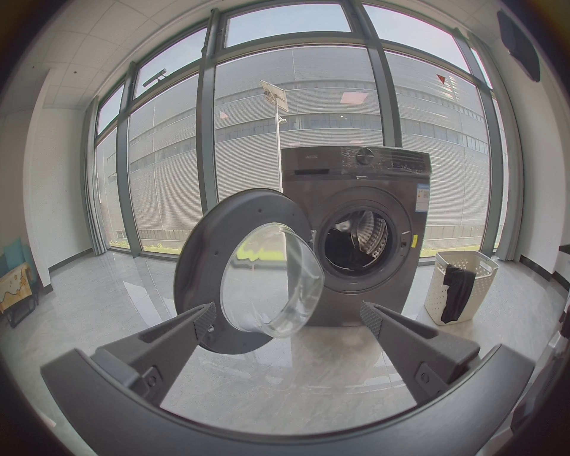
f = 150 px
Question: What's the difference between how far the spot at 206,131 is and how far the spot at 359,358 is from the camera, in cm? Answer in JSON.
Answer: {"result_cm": 56.9}

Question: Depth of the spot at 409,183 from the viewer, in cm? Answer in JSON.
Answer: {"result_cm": 46.3}

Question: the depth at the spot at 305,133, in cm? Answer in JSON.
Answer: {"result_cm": 109.3}

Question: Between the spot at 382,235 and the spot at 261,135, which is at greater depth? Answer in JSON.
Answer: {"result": "spot at 261,135"}

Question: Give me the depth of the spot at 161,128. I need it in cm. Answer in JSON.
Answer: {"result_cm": 121.5}

